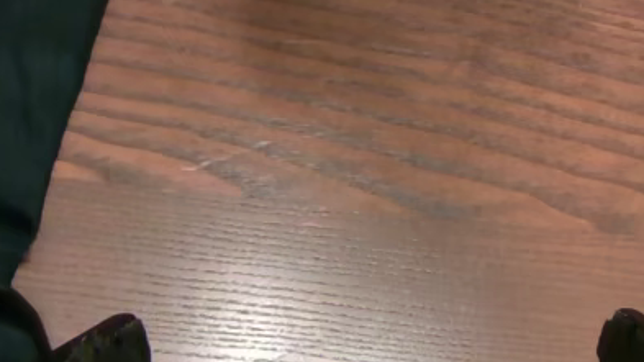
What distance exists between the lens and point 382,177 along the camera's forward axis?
236 mm

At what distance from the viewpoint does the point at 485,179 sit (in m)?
0.236

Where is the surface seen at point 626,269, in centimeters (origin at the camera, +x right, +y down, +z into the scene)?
(14.4, 4.2, 24.0)

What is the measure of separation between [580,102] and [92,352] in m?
0.220

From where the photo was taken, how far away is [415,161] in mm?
235

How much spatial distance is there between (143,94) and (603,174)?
20.9 centimetres

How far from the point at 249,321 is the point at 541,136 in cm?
15.6

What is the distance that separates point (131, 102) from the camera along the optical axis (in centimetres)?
23.4

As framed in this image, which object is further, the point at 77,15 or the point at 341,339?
the point at 341,339

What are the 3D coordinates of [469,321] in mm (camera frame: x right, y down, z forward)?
(69, 65, 244)

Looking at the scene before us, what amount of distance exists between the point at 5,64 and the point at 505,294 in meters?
0.236

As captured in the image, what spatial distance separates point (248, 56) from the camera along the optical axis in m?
0.231

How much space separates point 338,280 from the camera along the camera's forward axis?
24.3 cm

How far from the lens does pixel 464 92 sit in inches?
9.10

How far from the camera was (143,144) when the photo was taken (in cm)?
23.6

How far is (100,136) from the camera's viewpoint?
0.773ft

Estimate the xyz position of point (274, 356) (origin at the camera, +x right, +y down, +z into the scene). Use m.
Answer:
(-0.021, 0.079, 0.247)

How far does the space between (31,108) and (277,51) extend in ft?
0.340

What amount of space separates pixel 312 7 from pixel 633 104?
0.502ft
